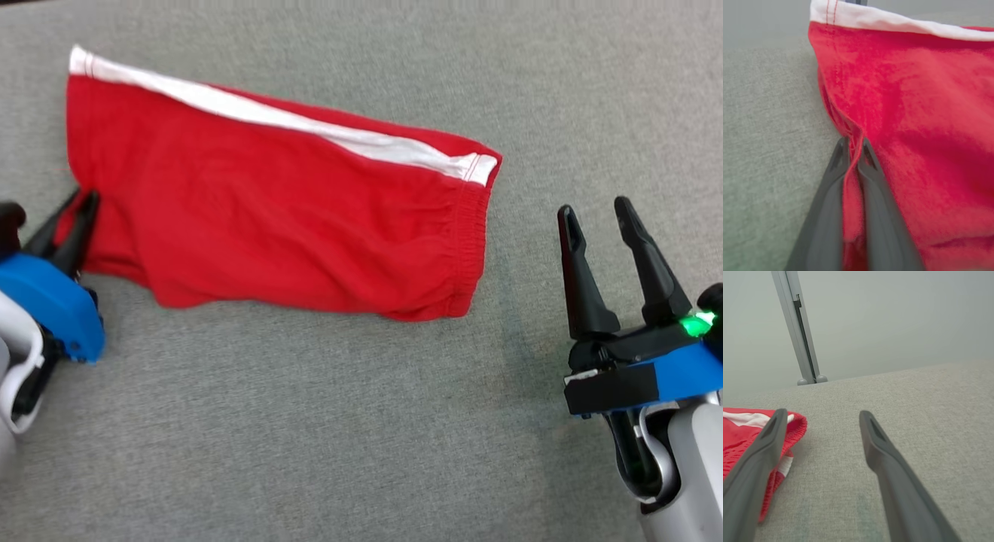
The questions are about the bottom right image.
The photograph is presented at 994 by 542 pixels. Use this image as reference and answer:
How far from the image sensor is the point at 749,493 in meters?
0.058

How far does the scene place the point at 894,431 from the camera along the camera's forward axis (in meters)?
0.211

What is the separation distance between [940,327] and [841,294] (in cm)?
29.8

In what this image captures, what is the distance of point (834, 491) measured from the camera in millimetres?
156

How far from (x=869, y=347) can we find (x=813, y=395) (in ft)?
1.145

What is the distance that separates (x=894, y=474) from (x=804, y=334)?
0.572 meters

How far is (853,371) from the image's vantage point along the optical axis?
0.631 meters

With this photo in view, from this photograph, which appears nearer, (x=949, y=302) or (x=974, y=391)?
(x=974, y=391)

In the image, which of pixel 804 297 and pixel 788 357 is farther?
pixel 788 357

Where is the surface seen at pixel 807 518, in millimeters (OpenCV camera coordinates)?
(-40, 88, 139)

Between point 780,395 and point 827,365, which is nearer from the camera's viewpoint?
point 780,395

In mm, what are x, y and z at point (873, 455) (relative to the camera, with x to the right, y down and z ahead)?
(7, 23, 87)

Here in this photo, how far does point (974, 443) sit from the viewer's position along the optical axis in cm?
19.2

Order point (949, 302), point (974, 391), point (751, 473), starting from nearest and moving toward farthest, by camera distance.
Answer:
point (751, 473), point (974, 391), point (949, 302)

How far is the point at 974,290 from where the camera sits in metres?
0.524

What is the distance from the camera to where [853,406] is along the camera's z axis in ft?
0.845

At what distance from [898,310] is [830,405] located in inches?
16.09

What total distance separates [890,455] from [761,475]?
0.175ft

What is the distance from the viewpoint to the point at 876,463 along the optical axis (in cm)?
8.5

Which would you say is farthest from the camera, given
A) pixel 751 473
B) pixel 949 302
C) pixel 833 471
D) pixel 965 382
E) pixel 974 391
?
pixel 949 302

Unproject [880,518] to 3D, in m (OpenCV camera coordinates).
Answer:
(0.016, 0.083, 0.140)

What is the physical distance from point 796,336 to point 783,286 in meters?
0.134

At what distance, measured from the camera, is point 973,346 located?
61.3 cm
